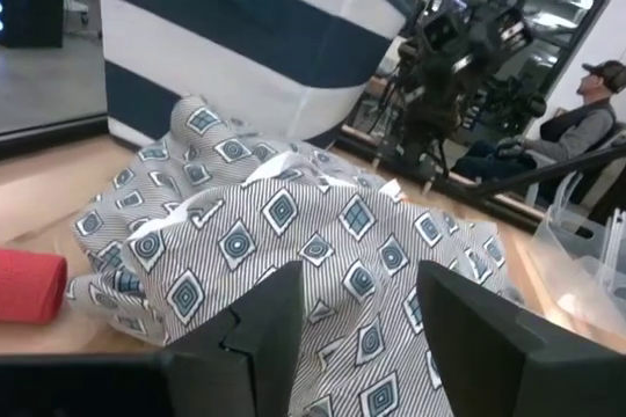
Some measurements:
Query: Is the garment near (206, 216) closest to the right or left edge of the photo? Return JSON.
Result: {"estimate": "left"}
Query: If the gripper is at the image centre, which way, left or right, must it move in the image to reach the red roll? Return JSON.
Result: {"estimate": "left"}
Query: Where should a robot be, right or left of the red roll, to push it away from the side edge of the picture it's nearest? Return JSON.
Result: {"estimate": "left"}
